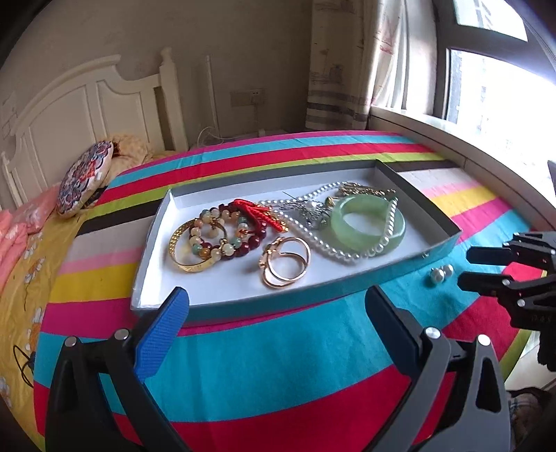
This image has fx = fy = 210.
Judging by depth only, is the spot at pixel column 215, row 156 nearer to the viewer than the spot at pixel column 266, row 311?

no

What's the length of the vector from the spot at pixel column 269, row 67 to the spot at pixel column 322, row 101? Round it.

38 cm

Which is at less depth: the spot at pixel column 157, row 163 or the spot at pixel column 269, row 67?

the spot at pixel column 157, row 163

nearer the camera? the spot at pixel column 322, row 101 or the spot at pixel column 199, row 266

the spot at pixel column 199, row 266

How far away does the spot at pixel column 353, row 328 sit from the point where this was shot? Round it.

13 cm

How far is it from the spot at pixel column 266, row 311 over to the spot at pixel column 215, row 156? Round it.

35 cm

